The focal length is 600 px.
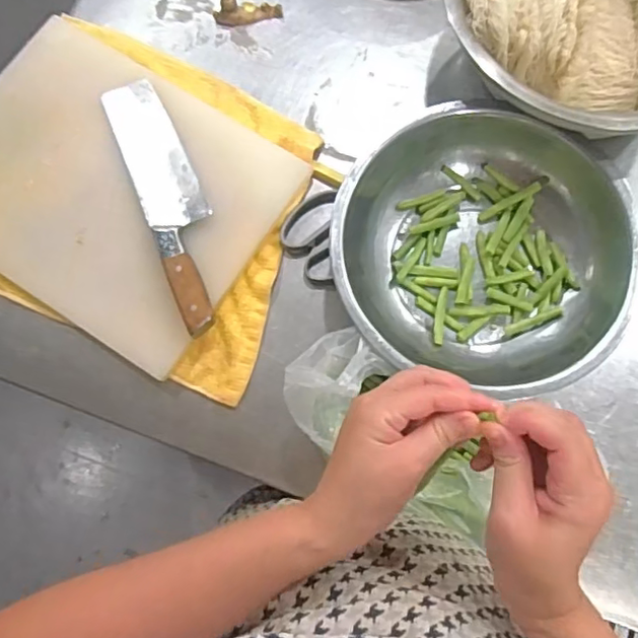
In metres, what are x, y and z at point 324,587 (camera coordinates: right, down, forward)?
(0.004, 0.160, 0.375)

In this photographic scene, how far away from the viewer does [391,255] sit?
2.106 feet

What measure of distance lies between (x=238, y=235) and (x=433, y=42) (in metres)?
0.332

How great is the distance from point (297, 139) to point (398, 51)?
0.557 feet

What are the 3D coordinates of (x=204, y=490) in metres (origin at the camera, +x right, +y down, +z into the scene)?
(-0.255, 0.384, 1.420)

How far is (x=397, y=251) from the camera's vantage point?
2.111 feet

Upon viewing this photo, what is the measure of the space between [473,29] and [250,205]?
0.287 metres

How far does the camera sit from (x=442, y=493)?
550 millimetres

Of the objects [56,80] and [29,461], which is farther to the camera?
[29,461]

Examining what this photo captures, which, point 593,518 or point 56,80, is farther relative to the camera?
point 56,80

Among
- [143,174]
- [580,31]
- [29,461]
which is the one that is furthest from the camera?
[29,461]

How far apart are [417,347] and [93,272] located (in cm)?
34.9

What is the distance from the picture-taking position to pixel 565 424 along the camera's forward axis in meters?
0.316

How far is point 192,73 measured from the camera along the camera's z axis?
702mm

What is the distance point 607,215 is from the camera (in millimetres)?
573

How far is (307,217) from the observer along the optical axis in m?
0.663

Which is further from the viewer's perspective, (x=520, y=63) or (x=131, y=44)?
(x=131, y=44)

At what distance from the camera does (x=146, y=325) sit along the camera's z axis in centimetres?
64.3

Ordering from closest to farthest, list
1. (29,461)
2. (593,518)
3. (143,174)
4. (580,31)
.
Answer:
(593,518) < (580,31) < (143,174) < (29,461)

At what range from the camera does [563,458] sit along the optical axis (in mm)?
313

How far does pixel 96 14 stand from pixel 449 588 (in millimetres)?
724

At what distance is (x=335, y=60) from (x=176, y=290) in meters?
0.334

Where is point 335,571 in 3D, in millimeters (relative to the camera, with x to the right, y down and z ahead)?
(11, 156, 386)
